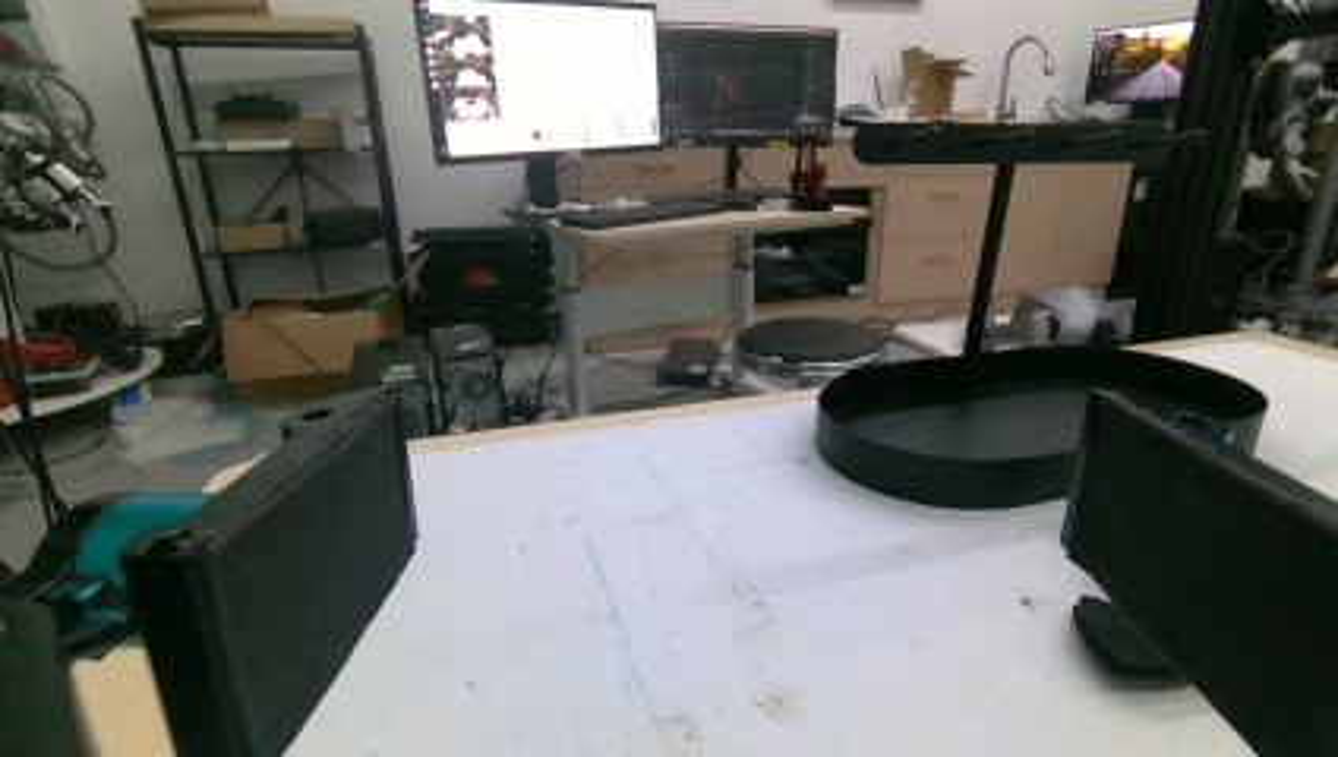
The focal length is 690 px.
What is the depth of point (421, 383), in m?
1.441
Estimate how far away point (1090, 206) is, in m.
3.218
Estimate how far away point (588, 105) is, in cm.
169.3
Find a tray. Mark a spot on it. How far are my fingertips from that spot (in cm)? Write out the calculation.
Where the fingertips would meet: at (731, 416), depth ≈ 11.2 cm
Tray: at (1042, 424), depth ≈ 46.1 cm
Forward = object depth − fingertip depth = 46.1 − 11.2 = 34.9 cm
Right of the fingertips ≈ 24.5 cm
Down from the fingertips ≈ 2.6 cm
Distance = √(forward² + right² + down²) = √(34.9² + 24.5² + 2.6²) = 42.7 cm
